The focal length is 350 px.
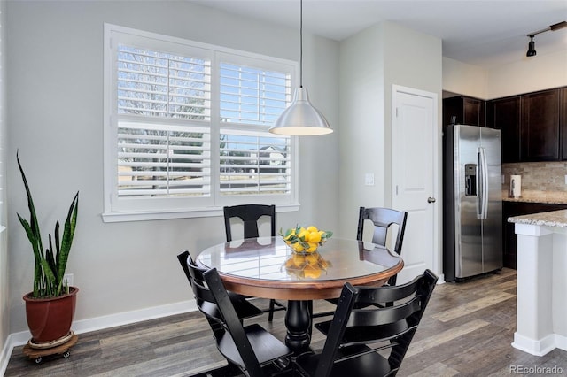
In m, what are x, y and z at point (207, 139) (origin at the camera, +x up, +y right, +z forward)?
(0.46, -0.70, 3.23)

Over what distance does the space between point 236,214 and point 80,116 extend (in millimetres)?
1438

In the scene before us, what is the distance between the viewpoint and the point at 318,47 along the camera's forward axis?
3.90 meters

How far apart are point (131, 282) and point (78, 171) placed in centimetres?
100

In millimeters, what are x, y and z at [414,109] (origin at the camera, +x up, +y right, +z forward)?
(860, 1417, 3777)

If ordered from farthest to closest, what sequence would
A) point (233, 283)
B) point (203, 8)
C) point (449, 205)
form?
point (449, 205)
point (203, 8)
point (233, 283)

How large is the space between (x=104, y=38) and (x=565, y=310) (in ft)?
13.2

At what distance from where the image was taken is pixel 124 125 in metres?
2.88

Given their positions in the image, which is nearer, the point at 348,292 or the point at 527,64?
the point at 348,292

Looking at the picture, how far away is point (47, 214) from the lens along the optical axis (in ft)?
8.56

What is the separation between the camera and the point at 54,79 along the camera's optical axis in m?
2.62

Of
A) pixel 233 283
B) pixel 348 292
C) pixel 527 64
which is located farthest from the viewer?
pixel 527 64

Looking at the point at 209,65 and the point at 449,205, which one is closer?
the point at 209,65

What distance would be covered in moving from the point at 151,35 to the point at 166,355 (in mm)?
2532

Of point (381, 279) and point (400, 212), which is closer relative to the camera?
point (381, 279)

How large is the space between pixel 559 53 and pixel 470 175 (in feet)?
7.04

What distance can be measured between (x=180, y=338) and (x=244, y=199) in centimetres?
137

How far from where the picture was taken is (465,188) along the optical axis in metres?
4.05

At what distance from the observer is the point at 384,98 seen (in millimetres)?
3523

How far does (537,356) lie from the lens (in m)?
2.38

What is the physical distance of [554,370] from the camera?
2.19 m

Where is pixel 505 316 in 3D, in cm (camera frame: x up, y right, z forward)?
(-112, 194, 305)

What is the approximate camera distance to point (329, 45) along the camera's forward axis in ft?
13.1
